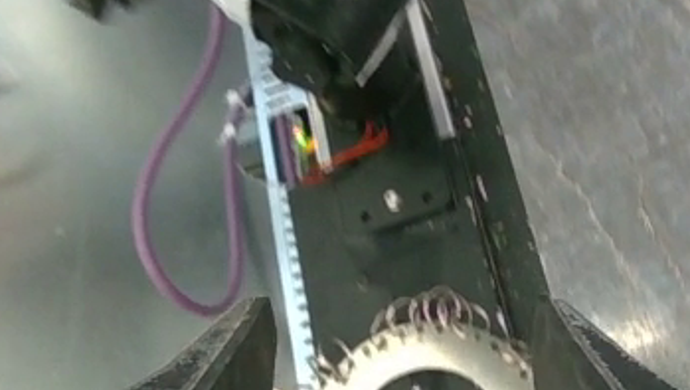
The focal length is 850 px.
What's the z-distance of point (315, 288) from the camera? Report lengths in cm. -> Point (315, 288) sits about 52.5 cm away.
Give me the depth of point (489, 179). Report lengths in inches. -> 21.0 in from the camera.
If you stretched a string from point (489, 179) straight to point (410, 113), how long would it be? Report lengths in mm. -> ~65 mm
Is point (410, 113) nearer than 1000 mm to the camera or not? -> yes
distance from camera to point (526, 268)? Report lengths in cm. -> Roughly 50.0 cm from the viewpoint.
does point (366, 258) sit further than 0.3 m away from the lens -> yes
